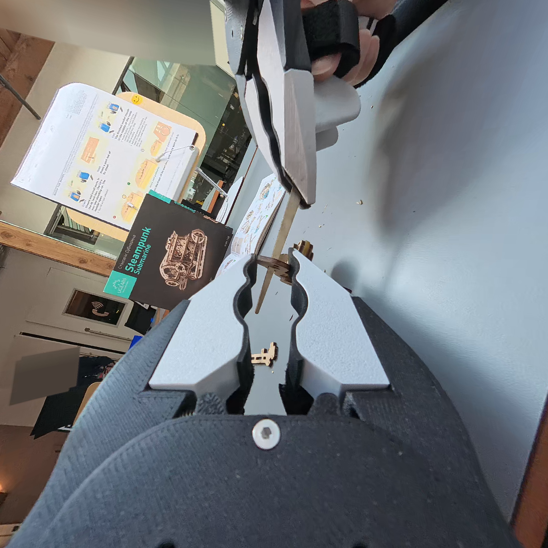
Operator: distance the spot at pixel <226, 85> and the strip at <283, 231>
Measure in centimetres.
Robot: 543.5 cm
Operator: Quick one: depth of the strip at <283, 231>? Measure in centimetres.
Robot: 14.0 cm
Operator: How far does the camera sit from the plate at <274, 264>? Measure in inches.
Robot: 5.0 in
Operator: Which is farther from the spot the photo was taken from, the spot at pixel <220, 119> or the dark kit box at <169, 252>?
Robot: the spot at pixel <220, 119>
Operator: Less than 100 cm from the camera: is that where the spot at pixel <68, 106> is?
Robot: yes
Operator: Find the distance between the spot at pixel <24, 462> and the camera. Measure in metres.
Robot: 3.964 m
